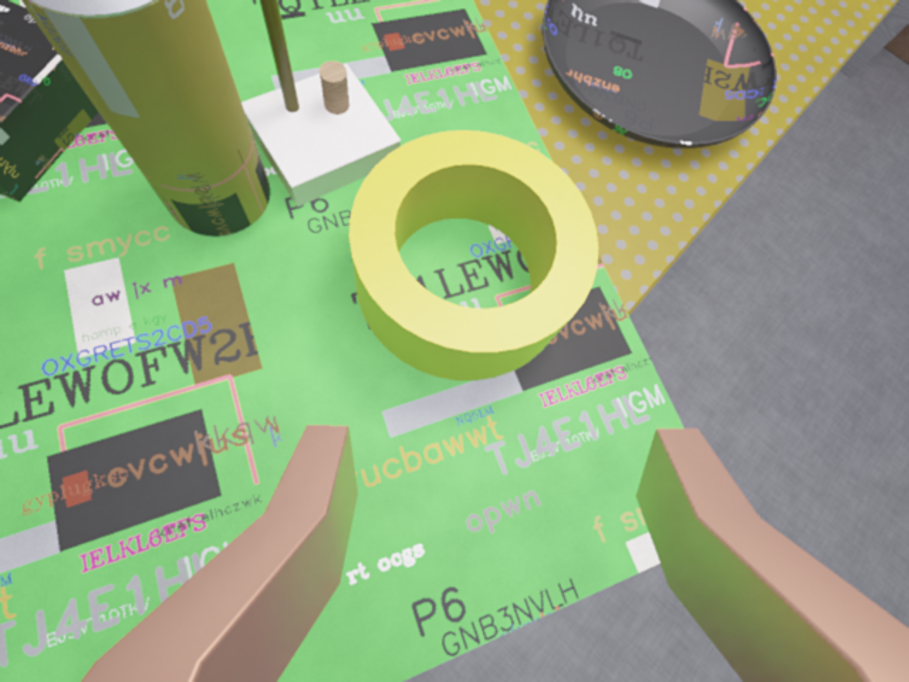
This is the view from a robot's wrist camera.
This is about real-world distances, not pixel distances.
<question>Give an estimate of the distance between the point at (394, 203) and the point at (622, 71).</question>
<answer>8.5 inches</answer>
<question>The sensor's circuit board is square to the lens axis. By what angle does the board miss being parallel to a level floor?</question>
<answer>21 deg</answer>
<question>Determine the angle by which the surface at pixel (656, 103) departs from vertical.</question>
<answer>90 deg</answer>
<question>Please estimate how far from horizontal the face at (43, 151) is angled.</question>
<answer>90 deg</answer>
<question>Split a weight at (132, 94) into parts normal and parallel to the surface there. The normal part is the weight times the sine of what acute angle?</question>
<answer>0 deg</answer>
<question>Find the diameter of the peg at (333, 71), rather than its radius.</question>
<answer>0.6 inches</answer>
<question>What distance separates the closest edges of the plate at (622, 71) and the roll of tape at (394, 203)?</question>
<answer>3.0 inches</answer>
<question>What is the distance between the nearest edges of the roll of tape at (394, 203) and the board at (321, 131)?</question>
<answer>0.9 inches</answer>
